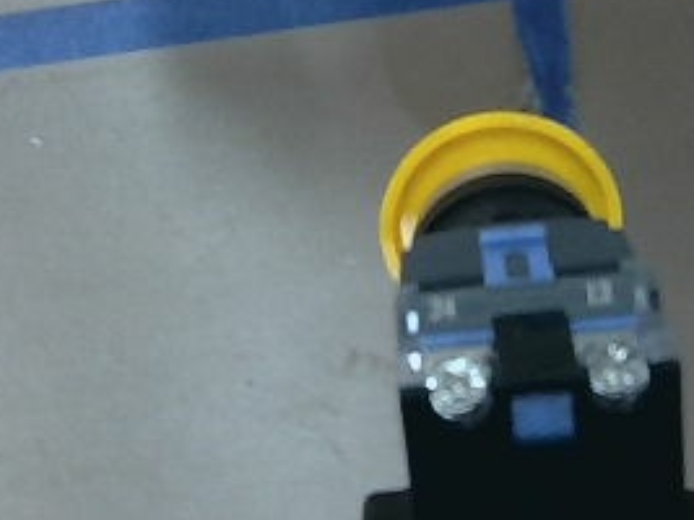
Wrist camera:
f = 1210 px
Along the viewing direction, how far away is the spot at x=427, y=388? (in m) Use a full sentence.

The camera is separated from the spot at x=427, y=388 by 0.134 metres.

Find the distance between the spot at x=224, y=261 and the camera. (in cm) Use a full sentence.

The distance from the camera to the spot at x=224, y=261 is 23.6 centimetres.

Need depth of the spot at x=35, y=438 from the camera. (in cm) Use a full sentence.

Relative to the camera, the spot at x=35, y=438 sits at a depth of 25.0 centimetres.

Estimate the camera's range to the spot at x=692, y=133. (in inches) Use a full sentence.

In this image, the depth of the spot at x=692, y=133 is roughly 8.9 inches.

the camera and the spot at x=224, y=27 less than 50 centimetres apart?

yes

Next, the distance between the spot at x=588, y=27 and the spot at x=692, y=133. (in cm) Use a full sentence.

From the spot at x=588, y=27 to the spot at x=692, y=133 it is 3.0 centimetres.

